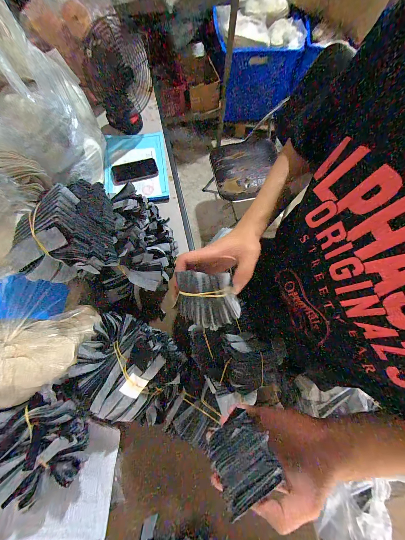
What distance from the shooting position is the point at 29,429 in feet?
1.343

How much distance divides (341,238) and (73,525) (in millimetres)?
729

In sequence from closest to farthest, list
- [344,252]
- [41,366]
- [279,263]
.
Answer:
[344,252], [279,263], [41,366]

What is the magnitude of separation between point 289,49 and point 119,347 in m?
1.867

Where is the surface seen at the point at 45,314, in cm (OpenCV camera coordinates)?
(-30.6, 8.7, 41.6)

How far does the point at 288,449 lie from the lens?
9.57 inches

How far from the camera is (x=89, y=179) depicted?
0.672 meters

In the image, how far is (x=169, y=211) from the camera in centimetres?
69.0

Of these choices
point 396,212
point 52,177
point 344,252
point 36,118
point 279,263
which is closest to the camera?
point 396,212

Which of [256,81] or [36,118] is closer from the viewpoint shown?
[36,118]

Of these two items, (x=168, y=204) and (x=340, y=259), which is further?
(x=168, y=204)

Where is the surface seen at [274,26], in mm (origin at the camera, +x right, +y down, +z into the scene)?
(432, -1467, 1284)

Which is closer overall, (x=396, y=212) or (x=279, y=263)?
(x=396, y=212)

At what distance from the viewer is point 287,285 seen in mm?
297

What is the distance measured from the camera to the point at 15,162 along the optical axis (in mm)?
429

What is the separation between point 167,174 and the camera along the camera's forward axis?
749mm

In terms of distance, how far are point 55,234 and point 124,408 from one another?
36.0 cm

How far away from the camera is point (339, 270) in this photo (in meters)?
0.235

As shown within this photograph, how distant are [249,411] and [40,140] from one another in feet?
2.466

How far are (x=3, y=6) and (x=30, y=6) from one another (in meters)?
0.087

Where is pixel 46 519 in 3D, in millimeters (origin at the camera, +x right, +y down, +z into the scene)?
(-327, 521, 446)

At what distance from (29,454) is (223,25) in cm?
190.9

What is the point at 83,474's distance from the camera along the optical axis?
471 mm
